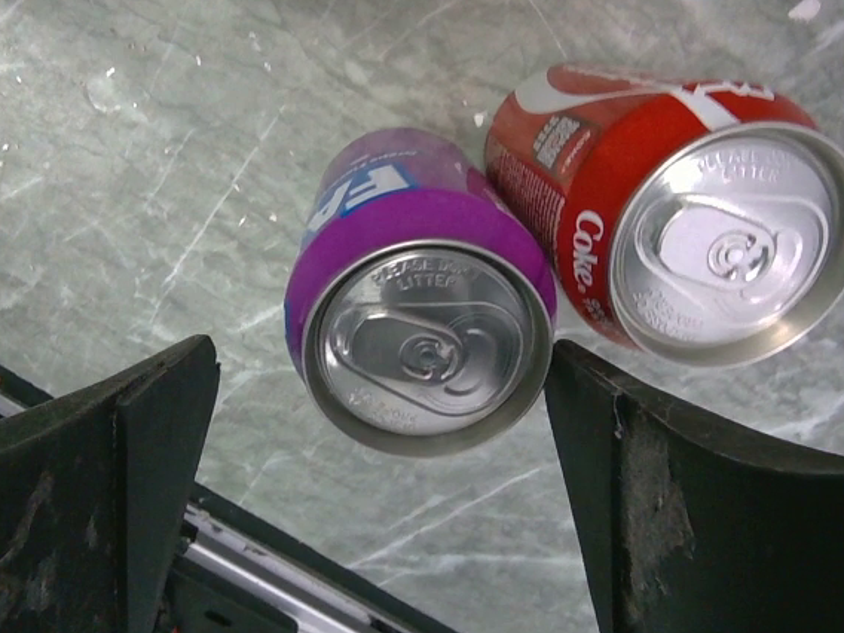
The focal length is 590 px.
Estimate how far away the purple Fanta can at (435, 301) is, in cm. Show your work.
Real size ≈ 5.8 cm
Edge pixels: (299, 258), (552, 338)
Size in pixels = √((552 − 299)² + (338 − 258)²) = 265 px
Distance = focal length × real size ÷ size in pixels = 590 × 5.8 ÷ 265 = 12.9 cm
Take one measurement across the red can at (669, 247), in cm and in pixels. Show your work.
Real size ≈ 5.9 cm
Edge pixels: (658, 353), (687, 80)
Size in pixels = √((687 − 658)² + (353 − 80)²) = 275 px
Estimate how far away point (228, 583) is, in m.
0.306
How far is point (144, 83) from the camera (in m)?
0.208
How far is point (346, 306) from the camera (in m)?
0.120
